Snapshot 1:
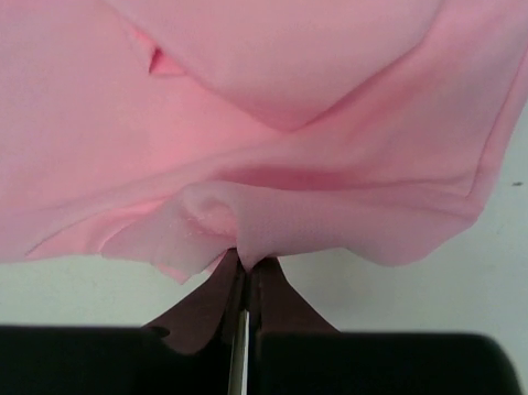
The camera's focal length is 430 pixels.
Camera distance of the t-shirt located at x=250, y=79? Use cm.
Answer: 18.9 cm.
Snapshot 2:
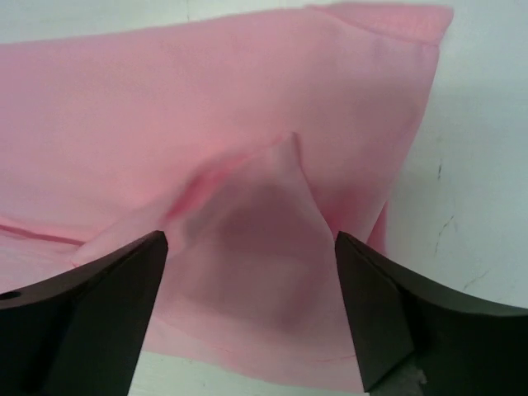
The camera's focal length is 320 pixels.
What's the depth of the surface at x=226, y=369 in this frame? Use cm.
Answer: 23.5 cm.
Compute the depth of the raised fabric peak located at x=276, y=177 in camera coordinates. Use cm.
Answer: 18.2 cm.
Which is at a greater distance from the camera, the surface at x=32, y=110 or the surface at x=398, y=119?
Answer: The surface at x=32, y=110.
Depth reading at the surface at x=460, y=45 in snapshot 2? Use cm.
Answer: 16.0 cm.
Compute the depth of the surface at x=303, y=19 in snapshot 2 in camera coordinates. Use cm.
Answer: 16.4 cm.
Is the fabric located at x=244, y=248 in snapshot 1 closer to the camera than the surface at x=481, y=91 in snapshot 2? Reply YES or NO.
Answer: YES.
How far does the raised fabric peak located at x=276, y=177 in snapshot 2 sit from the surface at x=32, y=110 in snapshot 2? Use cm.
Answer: 15.6 cm.
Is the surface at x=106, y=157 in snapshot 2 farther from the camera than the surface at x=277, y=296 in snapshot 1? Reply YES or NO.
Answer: YES.
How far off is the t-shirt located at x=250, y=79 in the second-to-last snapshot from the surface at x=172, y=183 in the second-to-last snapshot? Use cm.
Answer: 6.8 cm.
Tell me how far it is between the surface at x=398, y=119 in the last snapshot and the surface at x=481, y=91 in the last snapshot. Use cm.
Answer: 4.3 cm.
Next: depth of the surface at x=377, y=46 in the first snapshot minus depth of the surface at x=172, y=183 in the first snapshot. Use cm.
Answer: -3.8 cm.
